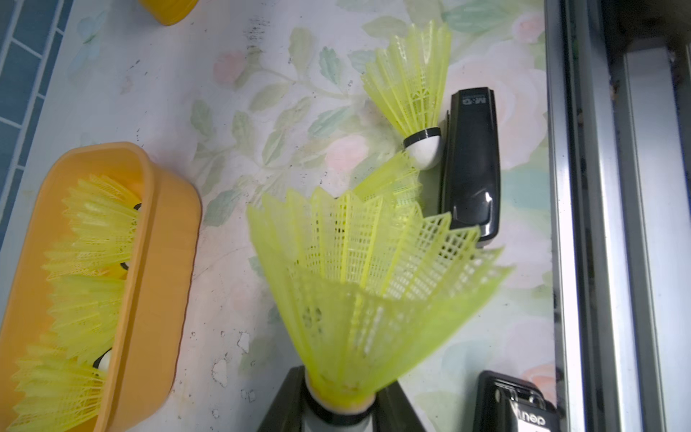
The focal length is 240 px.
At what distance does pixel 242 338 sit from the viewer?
213mm

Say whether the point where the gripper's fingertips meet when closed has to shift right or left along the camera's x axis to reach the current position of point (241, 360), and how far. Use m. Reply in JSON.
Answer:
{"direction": "left", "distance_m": 0.083}

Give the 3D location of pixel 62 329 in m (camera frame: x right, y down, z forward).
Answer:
(-0.238, 0.079, 0.208)

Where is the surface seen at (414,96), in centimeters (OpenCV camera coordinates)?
(5.3, -8.7, 16.7)

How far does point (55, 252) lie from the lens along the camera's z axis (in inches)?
8.95

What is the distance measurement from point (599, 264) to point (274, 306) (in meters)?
0.228

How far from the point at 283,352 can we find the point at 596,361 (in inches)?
8.12

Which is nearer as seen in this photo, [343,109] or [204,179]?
[343,109]

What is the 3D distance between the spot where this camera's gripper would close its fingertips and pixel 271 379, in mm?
132

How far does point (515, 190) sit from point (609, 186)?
5.0 centimetres

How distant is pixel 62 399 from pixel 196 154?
230 millimetres

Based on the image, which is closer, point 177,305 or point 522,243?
point 522,243

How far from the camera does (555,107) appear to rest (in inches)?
6.69

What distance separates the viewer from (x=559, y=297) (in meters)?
0.152

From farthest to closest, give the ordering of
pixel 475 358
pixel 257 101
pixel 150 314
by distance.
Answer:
pixel 257 101
pixel 150 314
pixel 475 358

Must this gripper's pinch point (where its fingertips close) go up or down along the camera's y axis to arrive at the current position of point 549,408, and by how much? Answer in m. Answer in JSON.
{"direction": "down", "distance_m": 0.034}

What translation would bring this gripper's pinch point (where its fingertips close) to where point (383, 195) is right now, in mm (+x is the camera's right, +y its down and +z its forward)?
(36, -76, 94)

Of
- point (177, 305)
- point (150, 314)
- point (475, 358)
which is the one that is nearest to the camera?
point (475, 358)

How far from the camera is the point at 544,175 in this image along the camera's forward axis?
16.4 cm

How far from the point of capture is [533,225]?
0.161 meters

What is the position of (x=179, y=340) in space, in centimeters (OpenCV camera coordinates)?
(-15.0, 9.8, 23.1)

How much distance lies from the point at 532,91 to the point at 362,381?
0.218 meters

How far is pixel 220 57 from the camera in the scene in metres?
0.281

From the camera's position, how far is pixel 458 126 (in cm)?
15.0

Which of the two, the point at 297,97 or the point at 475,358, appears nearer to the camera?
the point at 475,358

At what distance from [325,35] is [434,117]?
15.2cm

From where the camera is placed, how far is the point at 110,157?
0.746 ft
